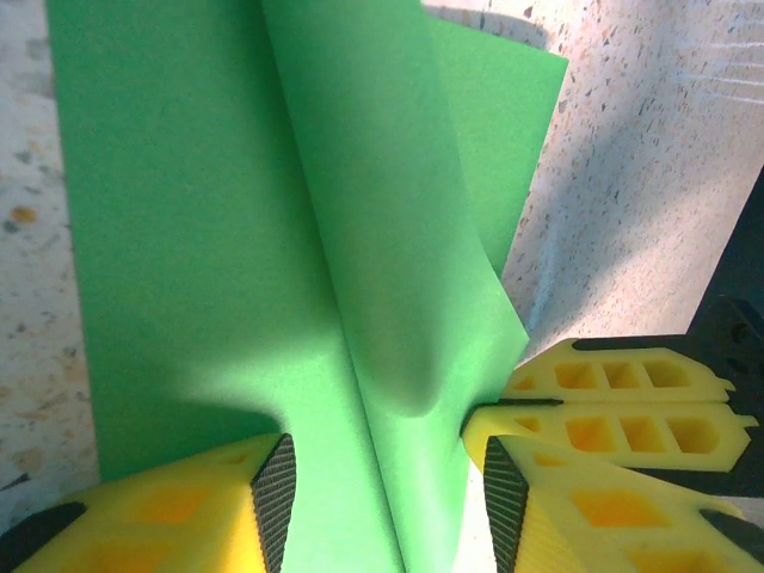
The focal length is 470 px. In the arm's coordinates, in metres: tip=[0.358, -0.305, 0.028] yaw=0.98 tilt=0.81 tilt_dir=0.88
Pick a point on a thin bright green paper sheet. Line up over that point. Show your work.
Thin bright green paper sheet: at (213, 277)
Spot straight below the gripper: (335, 414)
Error right in the picture ≈ -0.020 m
Error up in the picture ≈ 0.043 m
Picture right, in the arm's axes = (cos(yaw), sin(yaw)) = (cos(0.98), sin(0.98)) = (0.557, 0.830)
Picture up, in the arm's axes = (-sin(yaw), cos(yaw)) = (-0.830, 0.557)
Move = error right × picture right + error up × picture up = -0.020 × (0.557, 0.830) + 0.043 × (-0.830, 0.557) = (-0.047, 0.007) m
Target = tip + move = (0.358, -0.305) + (-0.047, 0.007) = (0.311, -0.298) m
Distance to move = √((-0.047)² + 0.007²) = 0.048 m
Lined up before the move (within 0.02 m)? 0.048 ≥ 0.02, so no
